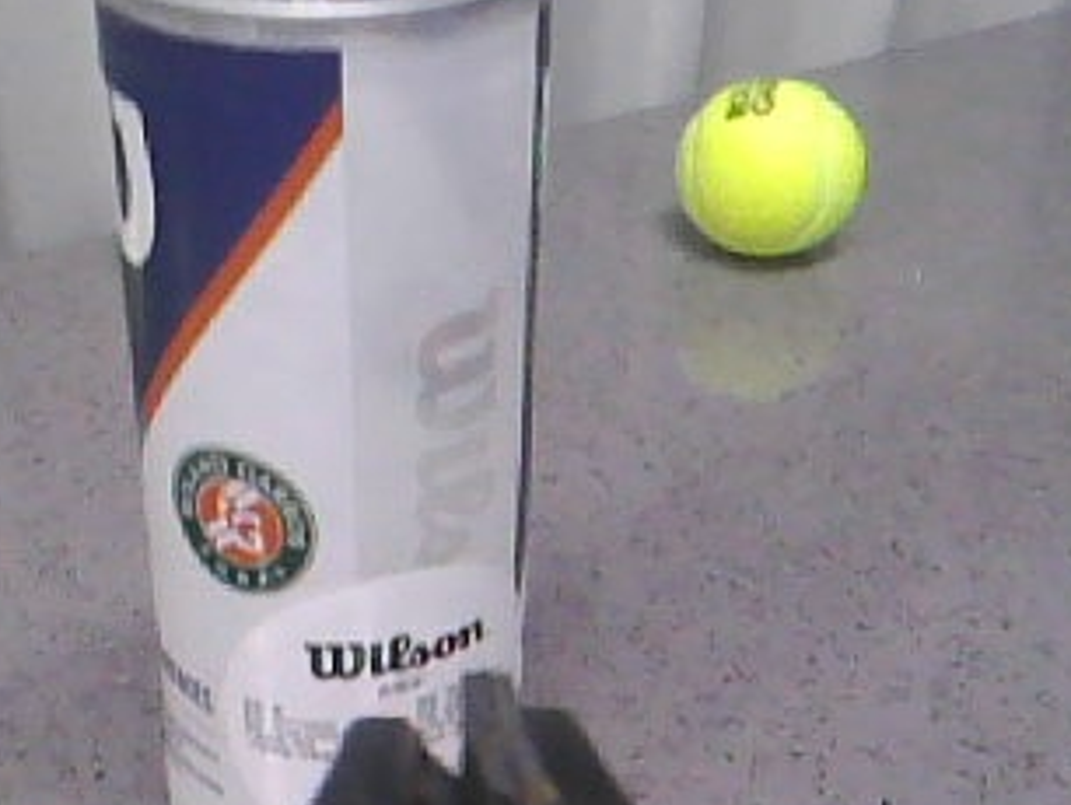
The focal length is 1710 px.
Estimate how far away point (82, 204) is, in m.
0.685
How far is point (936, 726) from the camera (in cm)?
41.7
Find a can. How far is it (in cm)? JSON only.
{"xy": [320, 40], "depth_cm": 24.4}
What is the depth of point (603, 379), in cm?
56.0
